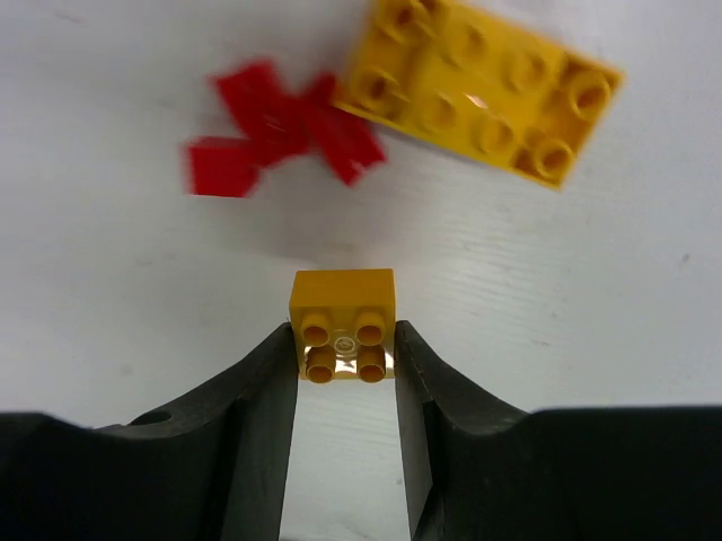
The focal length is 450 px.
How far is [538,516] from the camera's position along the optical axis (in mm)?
37

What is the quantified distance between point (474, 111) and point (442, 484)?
0.284 feet

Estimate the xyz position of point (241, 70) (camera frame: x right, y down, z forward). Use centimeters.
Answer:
(-3.5, -6.0, 13.0)

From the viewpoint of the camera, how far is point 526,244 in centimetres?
17.0

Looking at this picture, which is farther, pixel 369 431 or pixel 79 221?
pixel 369 431

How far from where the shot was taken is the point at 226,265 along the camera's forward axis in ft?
0.578

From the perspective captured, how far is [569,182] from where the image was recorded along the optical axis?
15.8cm

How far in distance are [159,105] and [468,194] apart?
0.110 m

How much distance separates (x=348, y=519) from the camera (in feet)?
0.835

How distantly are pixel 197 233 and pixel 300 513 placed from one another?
17.5 cm

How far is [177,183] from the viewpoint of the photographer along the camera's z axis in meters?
0.160

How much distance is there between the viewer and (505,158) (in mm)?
115

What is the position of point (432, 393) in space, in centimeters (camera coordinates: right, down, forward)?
(1.3, 2.3, 8.6)

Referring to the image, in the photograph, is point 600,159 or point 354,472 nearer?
point 600,159

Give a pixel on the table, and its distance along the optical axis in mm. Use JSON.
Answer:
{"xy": [135, 327], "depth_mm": 192}

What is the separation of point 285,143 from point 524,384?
0.148 m

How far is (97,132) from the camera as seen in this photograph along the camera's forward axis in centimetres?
15.2

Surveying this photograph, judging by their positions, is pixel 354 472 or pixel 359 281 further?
pixel 354 472
